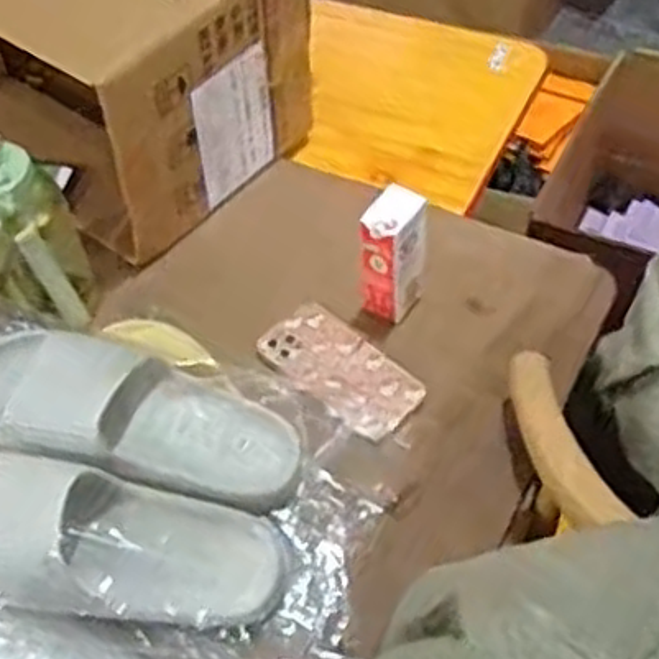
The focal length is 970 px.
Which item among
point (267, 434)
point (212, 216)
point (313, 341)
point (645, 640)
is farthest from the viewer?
point (212, 216)

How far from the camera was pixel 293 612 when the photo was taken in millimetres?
739

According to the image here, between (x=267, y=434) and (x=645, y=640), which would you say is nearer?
(x=645, y=640)

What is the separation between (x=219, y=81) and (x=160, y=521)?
43.2cm

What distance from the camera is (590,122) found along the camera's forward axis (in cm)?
140.2

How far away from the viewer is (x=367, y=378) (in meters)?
0.895

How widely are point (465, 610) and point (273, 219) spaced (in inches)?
22.07

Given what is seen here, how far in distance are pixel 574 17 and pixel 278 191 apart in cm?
136.9

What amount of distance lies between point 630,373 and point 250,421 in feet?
1.061

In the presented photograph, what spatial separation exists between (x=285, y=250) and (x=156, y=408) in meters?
0.297

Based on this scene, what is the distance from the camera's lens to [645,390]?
825mm

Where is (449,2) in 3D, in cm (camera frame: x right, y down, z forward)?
(26.4, -72.2, 216.3)

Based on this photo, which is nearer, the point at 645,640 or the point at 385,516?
the point at 645,640

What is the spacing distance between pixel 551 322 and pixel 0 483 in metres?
0.520

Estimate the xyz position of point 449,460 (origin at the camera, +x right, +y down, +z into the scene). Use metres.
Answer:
(0.103, 0.113, 0.846)

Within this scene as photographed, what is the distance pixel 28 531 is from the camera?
0.727 metres

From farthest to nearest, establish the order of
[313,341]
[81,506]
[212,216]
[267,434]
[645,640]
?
[212,216] → [313,341] → [267,434] → [81,506] → [645,640]

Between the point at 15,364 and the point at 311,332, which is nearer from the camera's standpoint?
the point at 15,364

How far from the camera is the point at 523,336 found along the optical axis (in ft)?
3.072

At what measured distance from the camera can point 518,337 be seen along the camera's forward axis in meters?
0.934

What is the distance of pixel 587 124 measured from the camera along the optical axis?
140.8 cm

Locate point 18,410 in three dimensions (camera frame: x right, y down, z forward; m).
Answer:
(-0.248, 0.064, 0.769)

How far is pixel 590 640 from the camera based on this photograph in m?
0.560
